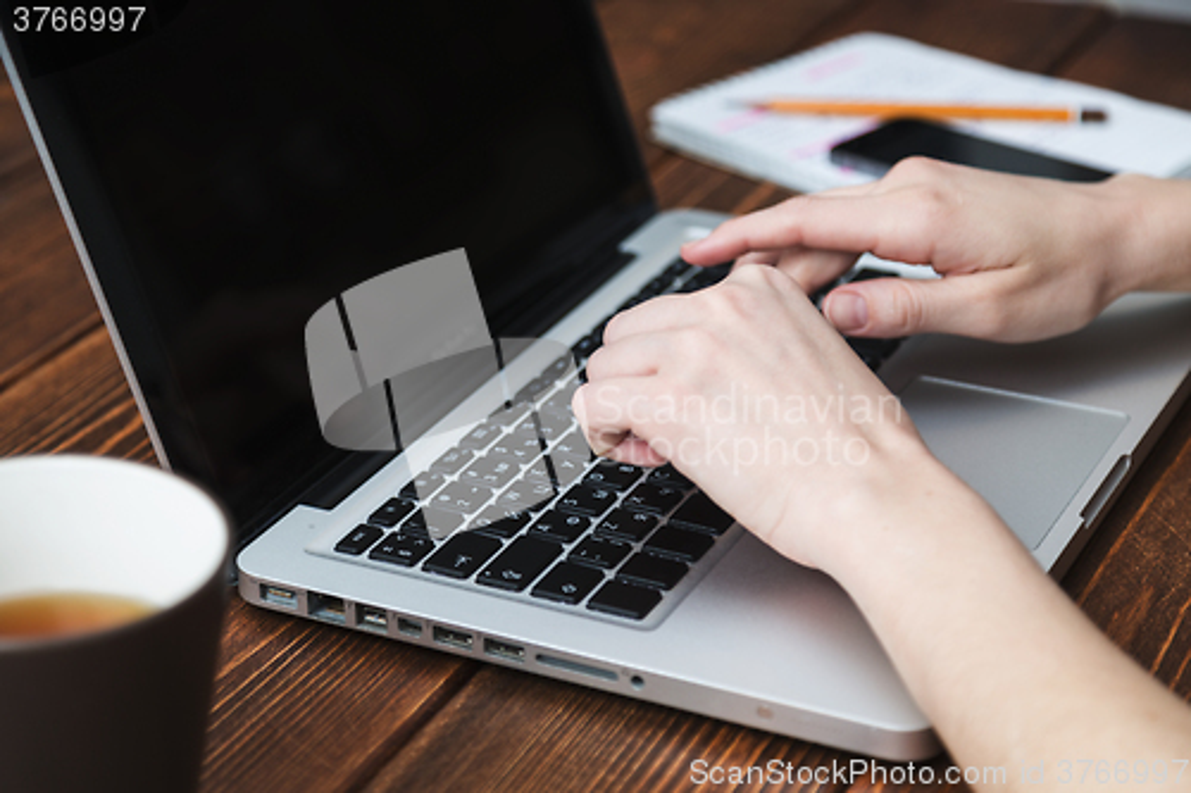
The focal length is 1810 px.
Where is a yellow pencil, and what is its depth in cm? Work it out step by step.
Location: (934, 113)
Edge pixels: (749, 103), (1106, 117)
Span in the image = sqrt((1106 - 749)^2 + (117 - 103)^2) = 357 px
Actual span: about 17.7 cm
Depth = focal length * actual span / span in the image = 1810 * 17.7 / 357 = 89.7 cm
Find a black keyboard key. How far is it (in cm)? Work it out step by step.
Location: (520, 565)
Edge pixels: (477, 582), (556, 544)
Span in the image = sqrt((556 - 477)^2 + (582 - 544)^2) = 88 px
Actual span: about 2.7 cm
Depth = focal length * actual span / span in the image = 1810 * 2.7 / 88 = 55.5 cm
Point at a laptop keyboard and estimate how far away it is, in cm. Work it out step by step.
Location: (558, 498)
Edge pixels: (348, 556), (896, 341)
Span in the image = sqrt((896 - 348)^2 + (556 - 341)^2) = 589 px
Actual span: about 18.9 cm
Depth = focal length * actual span / span in the image = 1810 * 18.9 / 589 = 58.1 cm
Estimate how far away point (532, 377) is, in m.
0.67
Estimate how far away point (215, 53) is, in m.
0.60
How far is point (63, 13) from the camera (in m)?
0.56
